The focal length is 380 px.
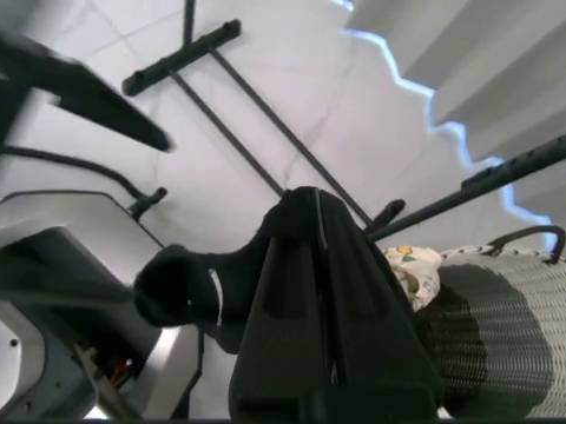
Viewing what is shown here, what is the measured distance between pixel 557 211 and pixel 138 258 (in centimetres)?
121.8

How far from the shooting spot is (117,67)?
1004mm

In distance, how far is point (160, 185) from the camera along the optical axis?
954 millimetres

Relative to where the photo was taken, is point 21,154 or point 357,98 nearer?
point 21,154

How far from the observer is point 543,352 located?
808 mm

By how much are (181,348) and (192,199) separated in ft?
1.381

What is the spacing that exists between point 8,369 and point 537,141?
1268 mm

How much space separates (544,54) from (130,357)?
115.9cm

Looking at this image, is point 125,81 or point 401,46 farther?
point 401,46

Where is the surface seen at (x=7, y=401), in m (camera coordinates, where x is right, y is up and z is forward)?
(-0.265, -0.182, 0.356)

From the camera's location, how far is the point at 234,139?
1041 mm

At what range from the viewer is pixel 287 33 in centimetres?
118.7

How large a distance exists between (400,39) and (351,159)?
0.423 m

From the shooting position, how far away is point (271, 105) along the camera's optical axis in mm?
1110

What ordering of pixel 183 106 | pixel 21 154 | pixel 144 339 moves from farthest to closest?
pixel 183 106, pixel 21 154, pixel 144 339

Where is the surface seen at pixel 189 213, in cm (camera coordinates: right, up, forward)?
(-23.8, -0.3, 95.8)

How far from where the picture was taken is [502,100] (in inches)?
41.86

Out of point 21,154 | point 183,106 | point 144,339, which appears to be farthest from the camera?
point 183,106

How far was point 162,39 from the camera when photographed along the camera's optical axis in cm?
106.2

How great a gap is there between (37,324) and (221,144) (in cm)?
71.4

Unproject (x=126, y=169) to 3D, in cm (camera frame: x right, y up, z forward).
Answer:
(-39.0, 10.8, 93.8)

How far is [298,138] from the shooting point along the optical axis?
1.108 meters

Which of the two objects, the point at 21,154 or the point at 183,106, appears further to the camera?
the point at 183,106
